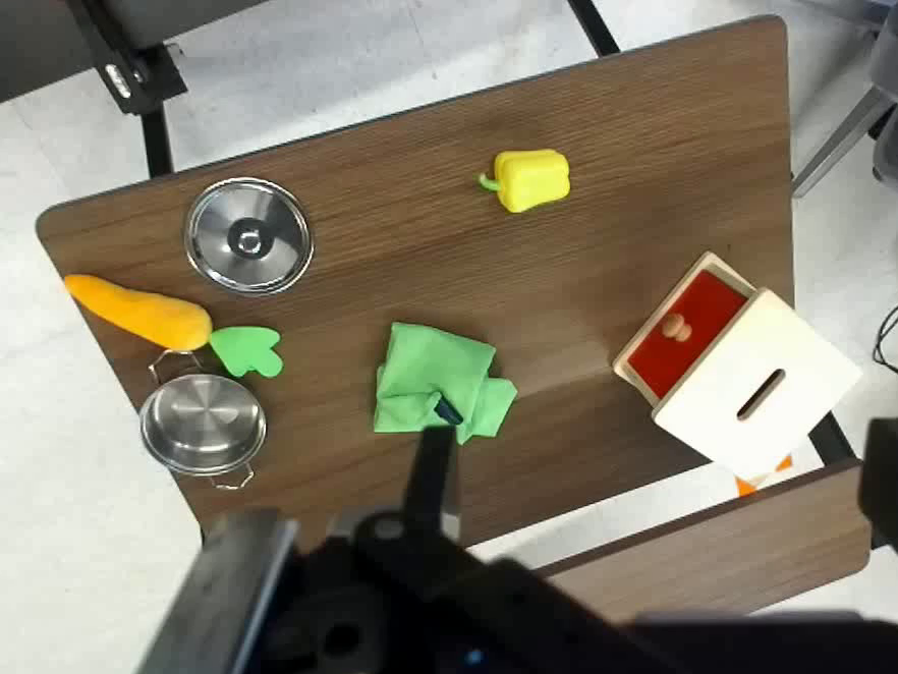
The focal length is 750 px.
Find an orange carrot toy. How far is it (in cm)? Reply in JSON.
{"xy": [141, 311], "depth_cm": 57.3}
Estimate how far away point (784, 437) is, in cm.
69.7
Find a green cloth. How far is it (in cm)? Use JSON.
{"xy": [436, 376], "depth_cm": 64.4}
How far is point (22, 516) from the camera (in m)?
1.362
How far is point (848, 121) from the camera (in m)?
1.288
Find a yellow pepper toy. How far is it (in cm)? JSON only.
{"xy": [532, 180], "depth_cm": 59.3}
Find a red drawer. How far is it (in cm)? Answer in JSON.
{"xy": [699, 338], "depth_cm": 66.3}
